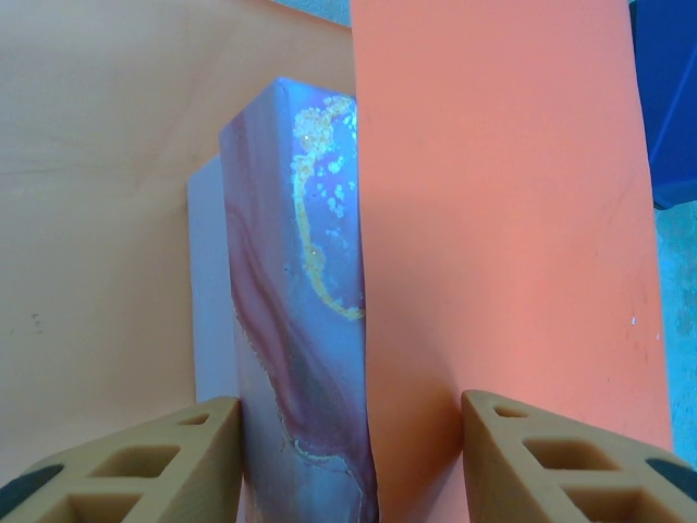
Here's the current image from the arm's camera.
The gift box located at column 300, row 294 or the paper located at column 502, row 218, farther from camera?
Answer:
paper
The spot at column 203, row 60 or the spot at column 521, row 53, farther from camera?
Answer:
spot at column 203, row 60
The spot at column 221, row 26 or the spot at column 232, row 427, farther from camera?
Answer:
spot at column 221, row 26
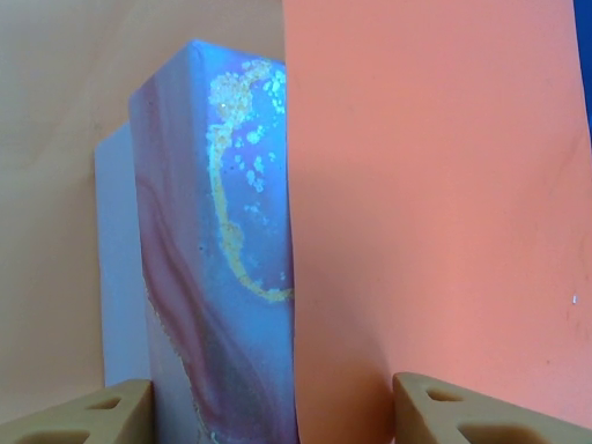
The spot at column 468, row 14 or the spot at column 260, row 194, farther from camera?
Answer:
spot at column 468, row 14
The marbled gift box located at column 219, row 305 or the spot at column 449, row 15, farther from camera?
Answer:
spot at column 449, row 15
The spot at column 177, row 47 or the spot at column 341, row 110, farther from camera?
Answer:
spot at column 177, row 47
